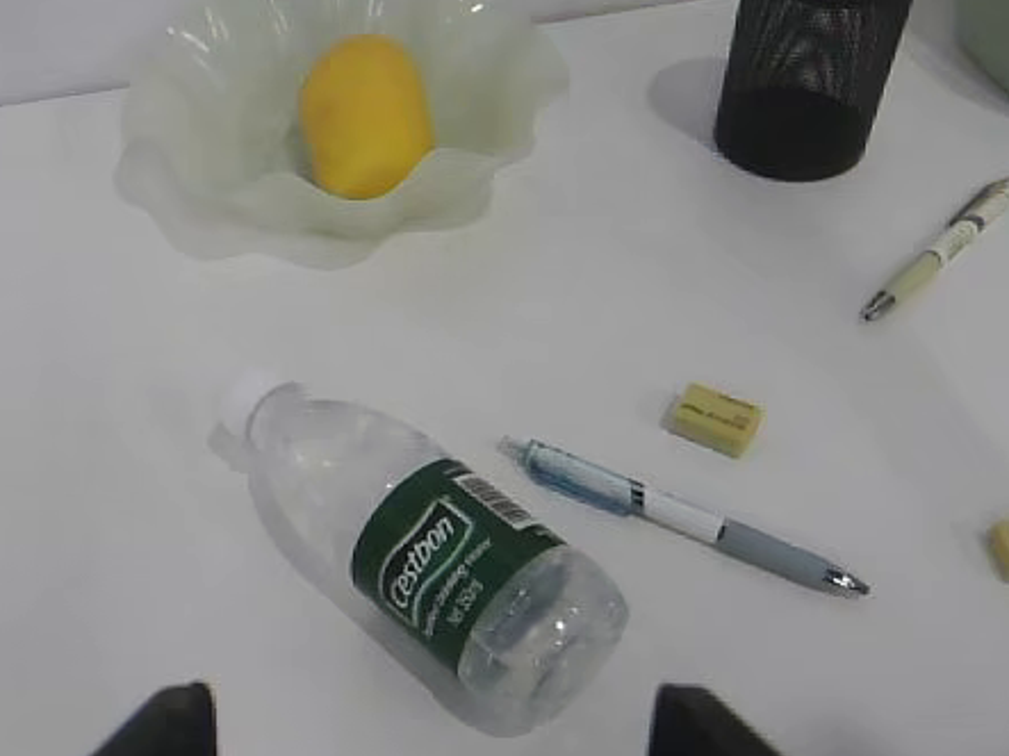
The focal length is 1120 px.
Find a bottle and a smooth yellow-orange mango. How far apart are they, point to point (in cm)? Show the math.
Bottle: pixel (506, 604), depth ≈ 35.2 cm
Smooth yellow-orange mango: pixel (365, 108), depth ≈ 53.5 cm
Offset in the image plane ≈ 22.0 cm
Depth offset = 53.5 - 35.2 = 18.3 cm
Total distance = √(offset in the image plane² + depth offset²) = √(22.0² + 18.3²) = 28.6 cm
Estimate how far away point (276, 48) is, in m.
0.607
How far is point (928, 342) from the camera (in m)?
0.494
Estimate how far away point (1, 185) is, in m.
0.593
